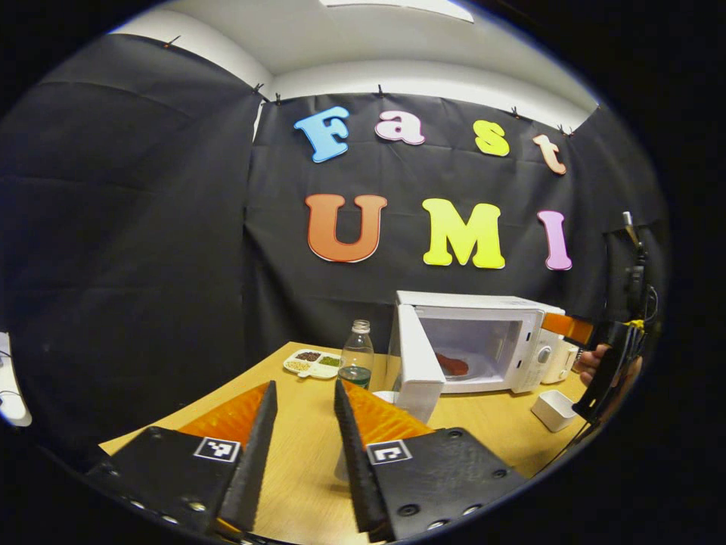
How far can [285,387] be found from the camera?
460mm

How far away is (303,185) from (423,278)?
625 millimetres

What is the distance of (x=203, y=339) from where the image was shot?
66.9cm

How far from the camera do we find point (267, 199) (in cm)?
87.1

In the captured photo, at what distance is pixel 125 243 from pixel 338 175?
81.9 centimetres

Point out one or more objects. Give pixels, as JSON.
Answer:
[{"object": "counter", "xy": [287, 470]}, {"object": "door", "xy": [417, 367]}]

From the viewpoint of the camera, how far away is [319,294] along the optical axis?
0.876m

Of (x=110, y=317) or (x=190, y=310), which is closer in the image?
(x=110, y=317)

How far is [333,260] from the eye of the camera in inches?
34.91

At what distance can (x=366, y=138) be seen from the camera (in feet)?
3.010

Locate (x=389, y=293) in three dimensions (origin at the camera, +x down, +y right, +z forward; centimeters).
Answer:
(8.5, 9.9, 87.7)

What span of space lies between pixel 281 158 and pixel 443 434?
3.584 feet

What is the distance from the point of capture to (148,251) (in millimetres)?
488

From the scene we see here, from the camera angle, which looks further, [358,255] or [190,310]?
[358,255]

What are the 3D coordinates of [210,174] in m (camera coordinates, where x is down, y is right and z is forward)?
(-0.401, -0.513, 0.659)

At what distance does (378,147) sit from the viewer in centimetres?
91.5

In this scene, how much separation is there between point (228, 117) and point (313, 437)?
1.177m

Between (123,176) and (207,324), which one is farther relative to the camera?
(207,324)
